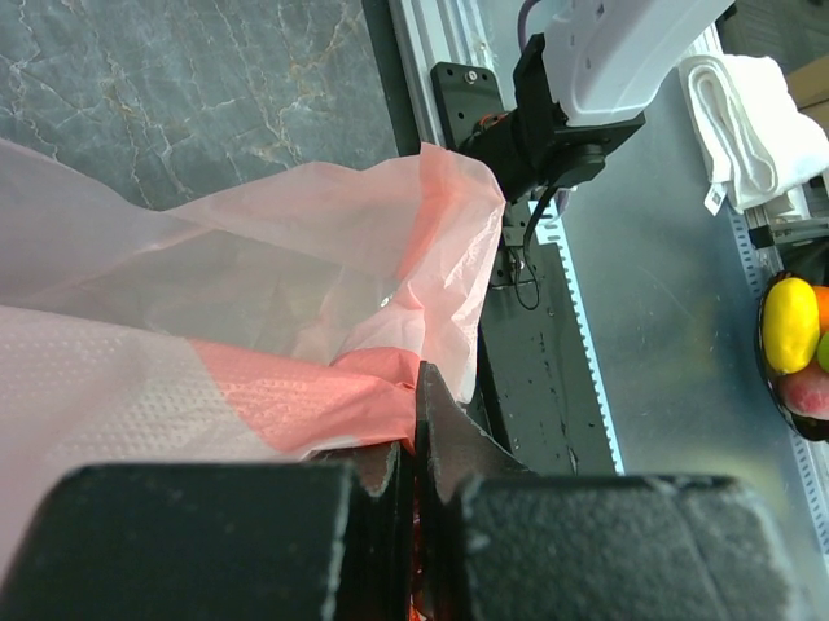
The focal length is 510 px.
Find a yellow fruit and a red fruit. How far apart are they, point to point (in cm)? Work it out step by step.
Yellow fruit: pixel (790, 311), depth ≈ 59.0 cm
Red fruit: pixel (805, 388), depth ≈ 59.0 cm
Offset in the image plane ≈ 9.3 cm
Depth offset = 59.0 - 59.0 = 0.0 cm
Distance = √(offset in the image plane² + depth offset²) = √(9.3² + 0.0²) = 9.3 cm
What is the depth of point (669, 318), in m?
0.558
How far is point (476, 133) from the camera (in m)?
0.428
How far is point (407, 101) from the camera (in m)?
0.424
